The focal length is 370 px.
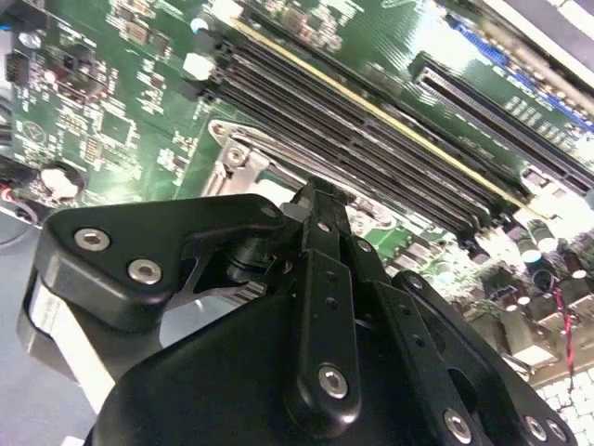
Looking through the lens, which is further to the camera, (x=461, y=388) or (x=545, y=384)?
(x=545, y=384)

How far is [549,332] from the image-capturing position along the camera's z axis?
19.7 cm

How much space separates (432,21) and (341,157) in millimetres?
63

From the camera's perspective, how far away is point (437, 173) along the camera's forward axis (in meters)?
0.163

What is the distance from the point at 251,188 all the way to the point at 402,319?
0.110 meters

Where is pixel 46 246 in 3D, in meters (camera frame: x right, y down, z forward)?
(-0.045, 0.005, 0.066)

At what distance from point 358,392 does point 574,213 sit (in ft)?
0.529

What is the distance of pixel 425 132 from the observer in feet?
0.505

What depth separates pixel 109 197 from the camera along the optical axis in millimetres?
209

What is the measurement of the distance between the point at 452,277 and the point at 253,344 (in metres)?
0.160

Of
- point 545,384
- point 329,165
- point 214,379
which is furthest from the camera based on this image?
point 545,384

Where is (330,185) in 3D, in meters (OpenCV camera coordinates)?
(0.016, -0.016, 0.164)

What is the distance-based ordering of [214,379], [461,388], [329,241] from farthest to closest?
[329,241]
[461,388]
[214,379]

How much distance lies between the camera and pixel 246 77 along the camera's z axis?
0.150 m

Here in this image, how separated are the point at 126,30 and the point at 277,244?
111mm

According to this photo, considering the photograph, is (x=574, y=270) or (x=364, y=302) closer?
(x=364, y=302)

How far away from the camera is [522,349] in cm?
19.3

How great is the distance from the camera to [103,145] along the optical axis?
187 millimetres

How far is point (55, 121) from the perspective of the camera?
18.2 centimetres

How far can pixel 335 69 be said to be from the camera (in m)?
0.144

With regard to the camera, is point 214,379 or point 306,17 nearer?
point 214,379

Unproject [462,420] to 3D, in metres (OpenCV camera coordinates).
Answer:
(0.030, 0.036, 0.066)

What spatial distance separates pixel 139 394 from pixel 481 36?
14.6cm
